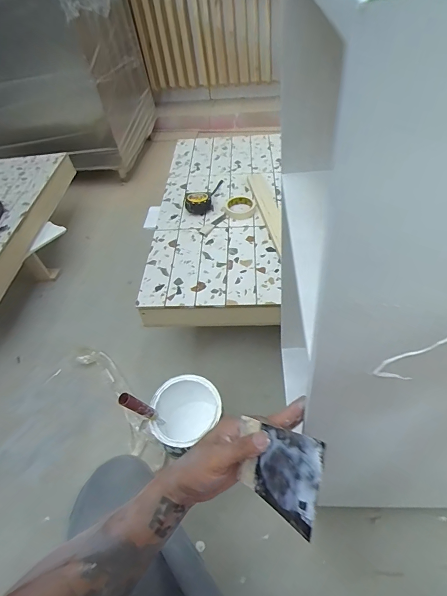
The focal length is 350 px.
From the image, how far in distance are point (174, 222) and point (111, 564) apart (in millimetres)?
914

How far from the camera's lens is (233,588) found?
73.9 centimetres

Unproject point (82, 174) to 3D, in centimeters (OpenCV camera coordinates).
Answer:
(-74.1, -64.8, 185.7)

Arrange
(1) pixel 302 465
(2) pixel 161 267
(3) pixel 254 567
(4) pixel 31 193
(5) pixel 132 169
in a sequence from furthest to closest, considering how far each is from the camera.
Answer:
(5) pixel 132 169 > (4) pixel 31 193 > (2) pixel 161 267 > (3) pixel 254 567 > (1) pixel 302 465

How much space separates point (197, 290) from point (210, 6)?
1.87 metres

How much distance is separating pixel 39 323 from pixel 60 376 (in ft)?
1.05

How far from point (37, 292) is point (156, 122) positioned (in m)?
1.40

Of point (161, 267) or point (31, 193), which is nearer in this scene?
point (161, 267)

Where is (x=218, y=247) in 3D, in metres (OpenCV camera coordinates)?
(-0.014, -0.149, 1.036)

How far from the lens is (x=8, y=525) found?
3.382ft

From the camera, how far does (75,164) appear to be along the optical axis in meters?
1.79

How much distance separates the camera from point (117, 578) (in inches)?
14.78

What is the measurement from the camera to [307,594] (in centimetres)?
72.1

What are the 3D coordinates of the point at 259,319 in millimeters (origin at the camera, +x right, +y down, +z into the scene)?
(99, 59, 975)

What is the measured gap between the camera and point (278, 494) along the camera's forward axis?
0.38 m

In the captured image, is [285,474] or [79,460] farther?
[79,460]

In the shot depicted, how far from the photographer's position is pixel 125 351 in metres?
1.18

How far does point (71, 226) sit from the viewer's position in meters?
1.61

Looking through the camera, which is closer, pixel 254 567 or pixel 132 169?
pixel 254 567

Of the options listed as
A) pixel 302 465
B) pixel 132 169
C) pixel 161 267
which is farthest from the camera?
pixel 132 169

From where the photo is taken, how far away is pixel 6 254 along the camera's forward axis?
1.33 meters

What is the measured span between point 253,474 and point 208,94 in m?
2.45

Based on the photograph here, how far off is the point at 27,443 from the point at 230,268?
0.80 metres
